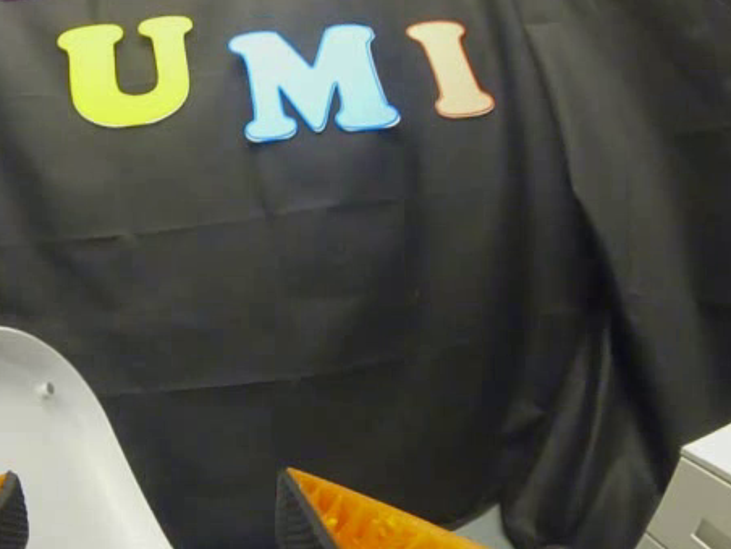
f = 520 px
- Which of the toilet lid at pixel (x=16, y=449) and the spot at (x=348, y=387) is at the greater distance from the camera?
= spot at (x=348, y=387)
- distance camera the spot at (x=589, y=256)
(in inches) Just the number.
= 48.3
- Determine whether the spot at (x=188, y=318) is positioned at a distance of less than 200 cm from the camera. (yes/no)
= Yes
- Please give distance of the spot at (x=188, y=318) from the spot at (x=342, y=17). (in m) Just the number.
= 0.970
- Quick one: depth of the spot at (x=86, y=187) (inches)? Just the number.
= 41.1
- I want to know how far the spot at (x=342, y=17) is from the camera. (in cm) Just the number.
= 123.5
